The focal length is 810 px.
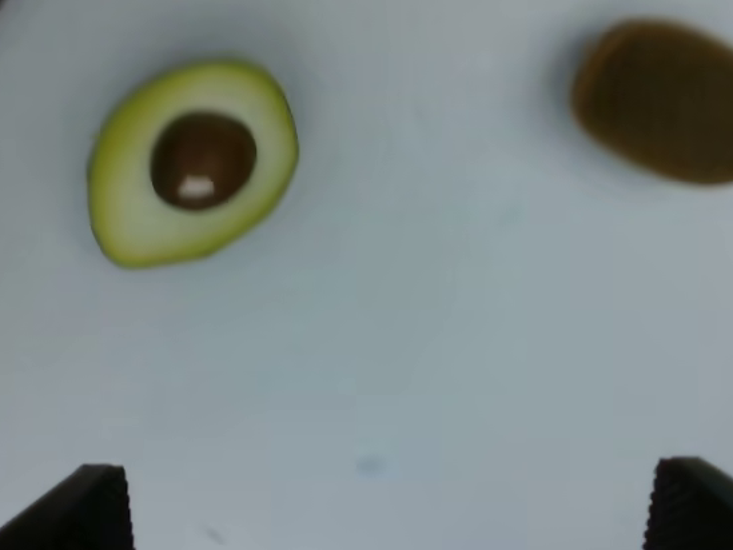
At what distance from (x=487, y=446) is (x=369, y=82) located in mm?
161

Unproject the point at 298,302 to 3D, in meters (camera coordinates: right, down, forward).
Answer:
(-0.028, 0.011, 0.333)

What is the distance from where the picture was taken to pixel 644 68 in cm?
29.5

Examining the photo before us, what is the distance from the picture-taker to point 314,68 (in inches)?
12.57

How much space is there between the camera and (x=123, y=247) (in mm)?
293

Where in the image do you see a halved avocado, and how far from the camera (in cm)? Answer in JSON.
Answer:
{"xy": [192, 162], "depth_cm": 27.5}

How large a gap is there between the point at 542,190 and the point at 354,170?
0.08 metres

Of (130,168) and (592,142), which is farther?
(592,142)

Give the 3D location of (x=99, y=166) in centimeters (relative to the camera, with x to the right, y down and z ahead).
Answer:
(-9.3, -3.8, 28.4)

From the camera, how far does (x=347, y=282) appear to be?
1.092 feet

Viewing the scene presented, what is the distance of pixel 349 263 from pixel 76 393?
0.411ft

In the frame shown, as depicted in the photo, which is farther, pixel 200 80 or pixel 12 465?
pixel 12 465

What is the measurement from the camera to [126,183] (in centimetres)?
28.3

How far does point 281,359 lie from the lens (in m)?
0.34

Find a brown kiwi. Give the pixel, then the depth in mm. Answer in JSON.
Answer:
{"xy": [677, 99], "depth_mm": 300}

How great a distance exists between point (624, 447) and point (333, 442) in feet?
0.41

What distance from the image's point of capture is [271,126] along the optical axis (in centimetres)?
28.3

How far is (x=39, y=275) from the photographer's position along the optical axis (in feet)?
1.07
